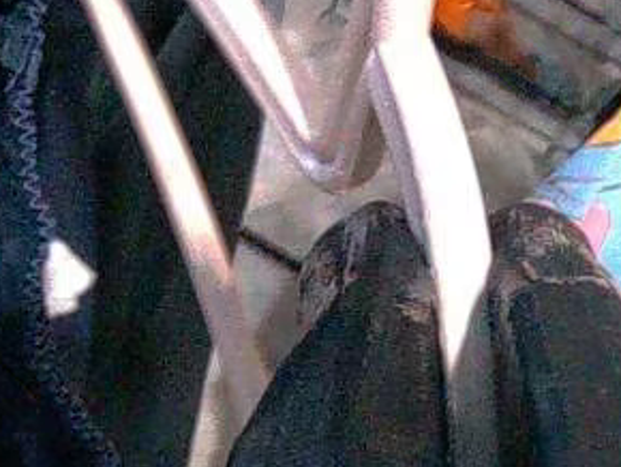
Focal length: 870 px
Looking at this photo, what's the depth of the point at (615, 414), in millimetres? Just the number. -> 62
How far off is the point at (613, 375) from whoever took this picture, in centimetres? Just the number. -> 6
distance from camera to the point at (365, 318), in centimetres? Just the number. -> 7
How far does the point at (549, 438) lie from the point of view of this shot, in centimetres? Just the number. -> 6
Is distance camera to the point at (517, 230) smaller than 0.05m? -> no
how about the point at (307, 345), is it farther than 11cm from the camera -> no
